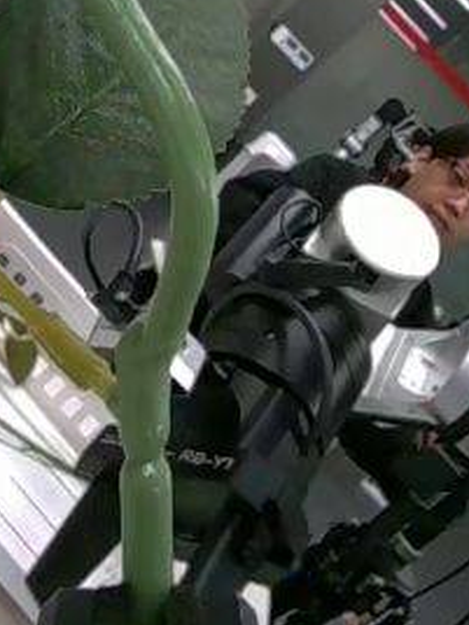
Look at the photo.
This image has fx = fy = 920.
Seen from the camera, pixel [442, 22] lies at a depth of 528.7 centimetres.
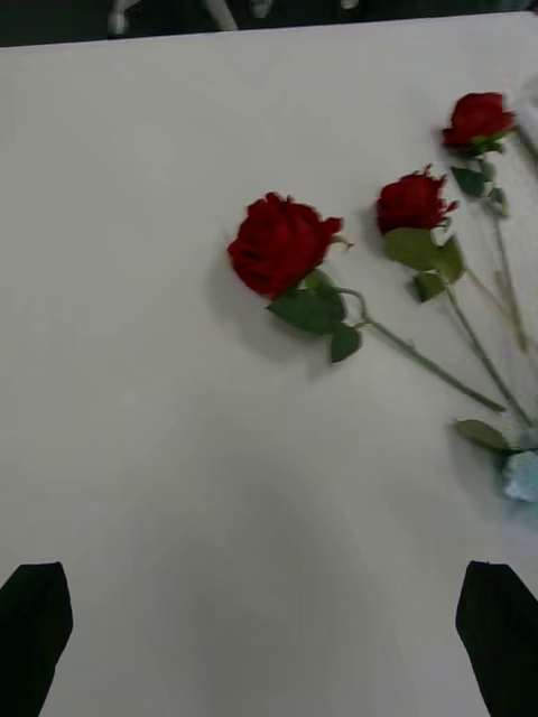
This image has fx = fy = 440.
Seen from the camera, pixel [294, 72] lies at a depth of 49.7 centimetres.
